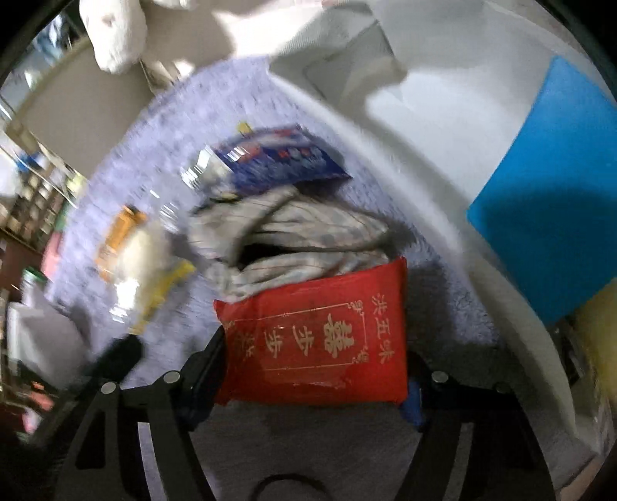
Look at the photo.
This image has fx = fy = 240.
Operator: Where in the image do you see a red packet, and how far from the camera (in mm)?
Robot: 316,339, 99 millimeters
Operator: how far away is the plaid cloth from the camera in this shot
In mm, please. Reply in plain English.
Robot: The camera is separated from the plaid cloth by 124 millimeters.
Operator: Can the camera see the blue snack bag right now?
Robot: Yes
